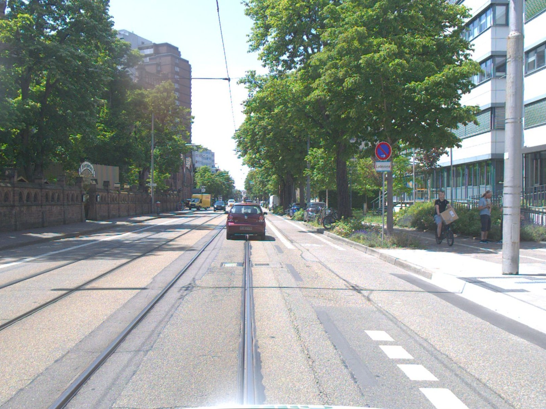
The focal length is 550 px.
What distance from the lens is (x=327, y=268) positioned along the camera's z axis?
13.1 m

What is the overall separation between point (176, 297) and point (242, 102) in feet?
72.6

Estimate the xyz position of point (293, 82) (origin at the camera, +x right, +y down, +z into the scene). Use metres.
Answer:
(1.19, -6.55, 31.03)

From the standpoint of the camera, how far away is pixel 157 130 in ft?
238

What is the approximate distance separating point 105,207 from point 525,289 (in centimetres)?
3755

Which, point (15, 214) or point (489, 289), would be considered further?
point (15, 214)

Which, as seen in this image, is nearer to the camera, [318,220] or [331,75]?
[331,75]

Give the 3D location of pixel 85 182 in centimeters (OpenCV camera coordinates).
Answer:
(-1384, -152, 4032)

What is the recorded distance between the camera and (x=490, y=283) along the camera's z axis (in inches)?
391

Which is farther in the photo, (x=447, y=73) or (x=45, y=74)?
(x=45, y=74)

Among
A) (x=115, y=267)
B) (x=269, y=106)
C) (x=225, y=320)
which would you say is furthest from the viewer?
(x=269, y=106)

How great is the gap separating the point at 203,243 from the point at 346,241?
578 cm

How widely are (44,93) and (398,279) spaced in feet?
122

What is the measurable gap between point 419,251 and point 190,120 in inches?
2254

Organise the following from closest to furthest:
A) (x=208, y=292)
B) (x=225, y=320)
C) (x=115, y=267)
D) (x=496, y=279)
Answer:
(x=225, y=320), (x=208, y=292), (x=496, y=279), (x=115, y=267)

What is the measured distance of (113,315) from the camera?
24.4 feet

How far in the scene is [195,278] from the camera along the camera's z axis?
1095 centimetres

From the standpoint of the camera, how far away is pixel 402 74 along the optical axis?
19151 mm

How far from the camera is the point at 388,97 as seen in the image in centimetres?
1847

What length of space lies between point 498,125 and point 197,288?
30058 millimetres

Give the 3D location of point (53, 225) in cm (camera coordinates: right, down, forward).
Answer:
(-1243, 113, 3098)

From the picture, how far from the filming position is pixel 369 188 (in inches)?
2857

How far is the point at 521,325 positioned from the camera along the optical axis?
7.35m
